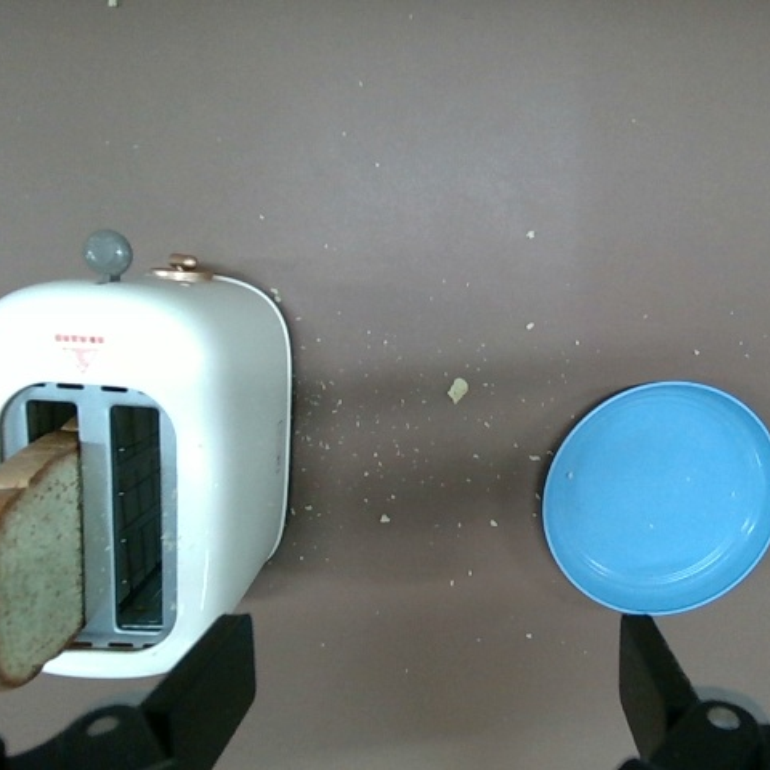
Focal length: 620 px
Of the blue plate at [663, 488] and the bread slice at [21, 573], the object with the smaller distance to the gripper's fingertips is the bread slice.
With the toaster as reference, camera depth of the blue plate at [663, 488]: farther.
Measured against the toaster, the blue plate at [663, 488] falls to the right in the image.
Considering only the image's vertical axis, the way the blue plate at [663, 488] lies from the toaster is down.
